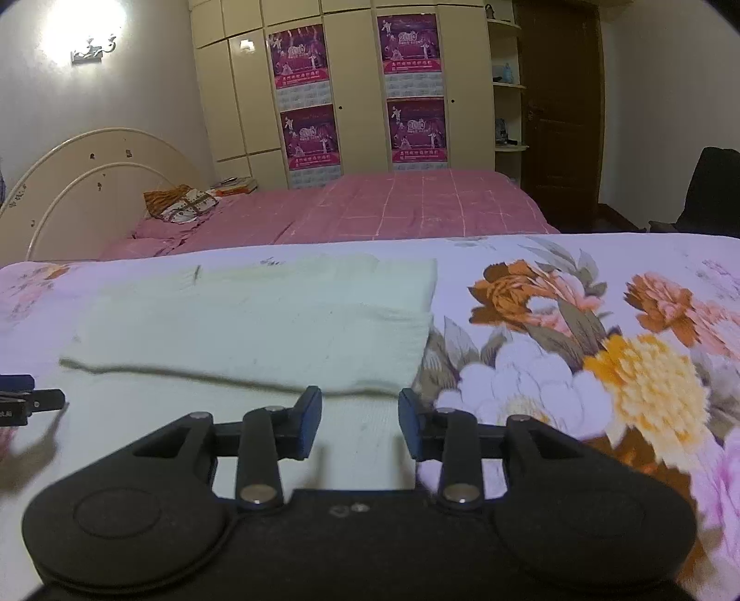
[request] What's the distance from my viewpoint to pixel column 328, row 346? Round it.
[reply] Seen from the camera, pixel column 328, row 346 lies at a depth of 0.3 meters.
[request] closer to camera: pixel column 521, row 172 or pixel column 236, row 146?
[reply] Weighing pixel column 521, row 172 against pixel column 236, row 146 for camera distance, the nearer is pixel column 236, row 146.
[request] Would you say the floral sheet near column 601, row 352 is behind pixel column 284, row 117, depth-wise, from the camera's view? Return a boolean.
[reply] False
